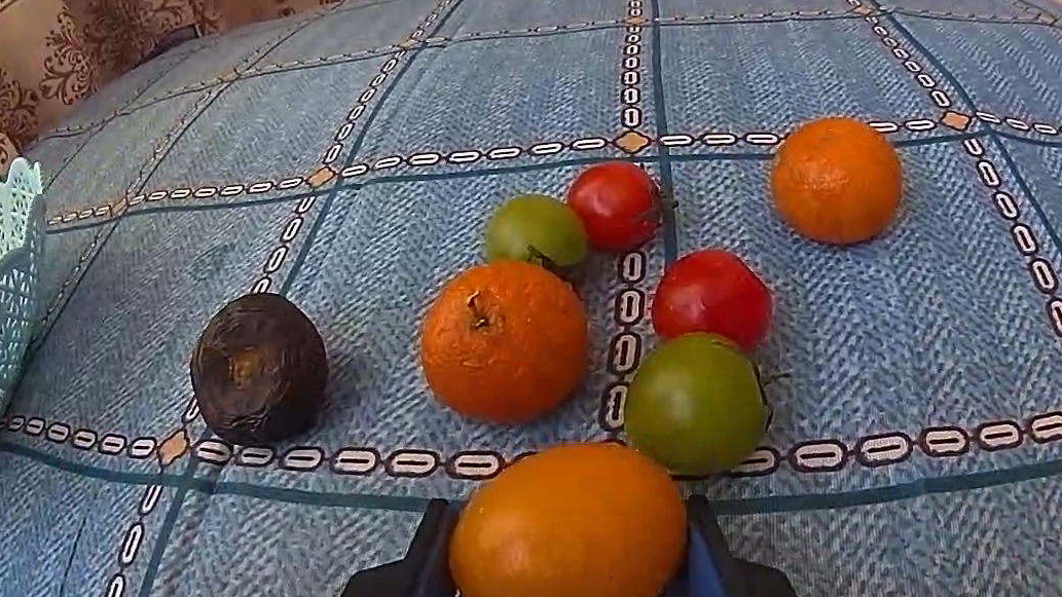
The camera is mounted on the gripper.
(1) The round orange width?
Options: 3.8 centimetres | 1.8 centimetres
Solution: 3.8 centimetres
(2) Work out whether the green tomato or the oval orange fruit at 570,542 is the more distant one.
Options: the oval orange fruit | the green tomato
Solution: the green tomato
(3) how far away is the oval orange fruit at 570,542 from the green tomato at 695,403
Options: 6.5 centimetres | 3.8 centimetres
Solution: 3.8 centimetres
(4) Measure how far the dark fruit at 258,367 and the blue checked bedcover at 935,313 are from each other.
Options: 10.6 centimetres | 17.7 centimetres | 29.4 centimetres
Solution: 17.7 centimetres
(5) What depth would a depth sensor at the camera report for the round orange?
Options: 28.2 centimetres | 13.2 centimetres
Solution: 13.2 centimetres
(6) What depth does the camera see the blue checked bedcover at?
Options: 24.1 centimetres | 14.9 centimetres
Solution: 14.9 centimetres
